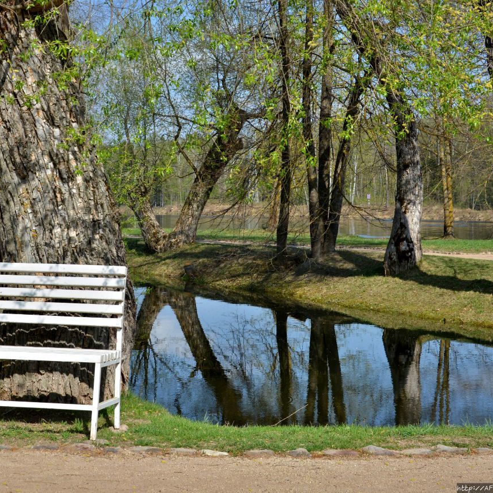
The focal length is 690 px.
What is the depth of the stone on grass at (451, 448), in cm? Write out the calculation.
Endpoints: (435, 447), (467, 452)
Physical size: about 23.5 cm
Size in the image = sqrt((467 - 435)^2 + (452 - 447)^2) = 32 px
Depth = focal length * physical size / size in the image = 690 * 23.5 / 32 = 506.7 cm
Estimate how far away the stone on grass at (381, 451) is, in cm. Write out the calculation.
Endpoints: (361, 449), (396, 452)
Physical size: about 26.2 cm
Size in the image = sqrt((396 - 361)^2 + (452 - 449)^2) = 35 px
Depth = focal length * physical size / size in the image = 690 * 26.2 / 35 = 516.5 cm
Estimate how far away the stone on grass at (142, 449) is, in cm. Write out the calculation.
Endpoints: (127, 449), (162, 450)
Physical size: about 25.2 cm
Size in the image = sqrt((162 - 127)^2 + (450 - 449)^2) = 35 px
Depth = focal length * physical size / size in the image = 690 * 25.2 / 35 = 496.8 cm
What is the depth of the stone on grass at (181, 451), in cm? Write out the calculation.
Endpoints: (169, 451), (197, 452)
Physical size: about 20.6 cm
Size in the image = sqrt((197 - 169)^2 + (452 - 451)^2) = 28 px
Depth = focal length * physical size / size in the image = 690 * 20.6 / 28 = 507.6 cm
